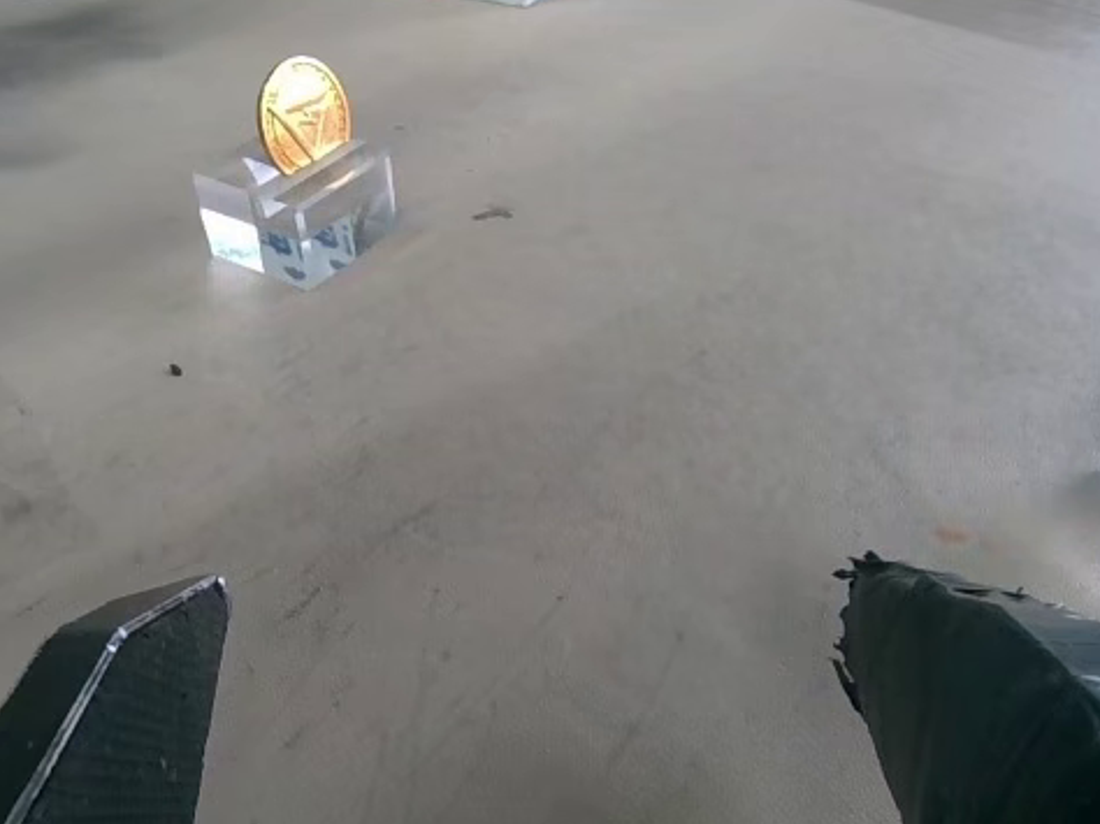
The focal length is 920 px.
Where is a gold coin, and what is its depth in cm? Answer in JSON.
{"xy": [302, 103], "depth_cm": 18.7}
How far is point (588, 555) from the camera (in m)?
0.133
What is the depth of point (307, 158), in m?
0.192
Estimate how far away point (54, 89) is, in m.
0.252
